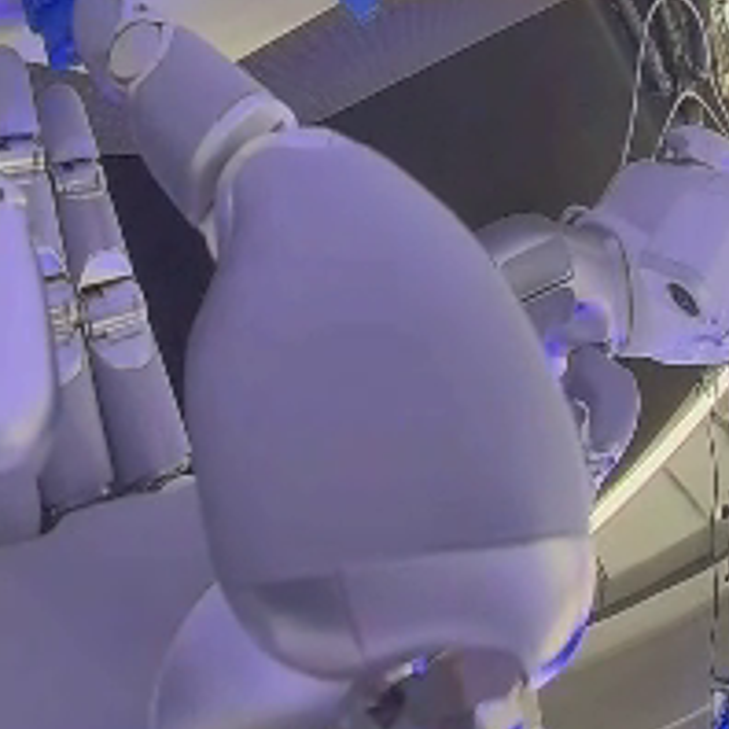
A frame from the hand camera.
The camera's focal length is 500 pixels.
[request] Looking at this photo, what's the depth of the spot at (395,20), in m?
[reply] 0.325 m
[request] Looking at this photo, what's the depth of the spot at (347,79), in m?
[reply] 0.440 m
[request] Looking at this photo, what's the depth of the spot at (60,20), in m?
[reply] 0.095 m
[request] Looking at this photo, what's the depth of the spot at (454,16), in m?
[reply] 0.394 m
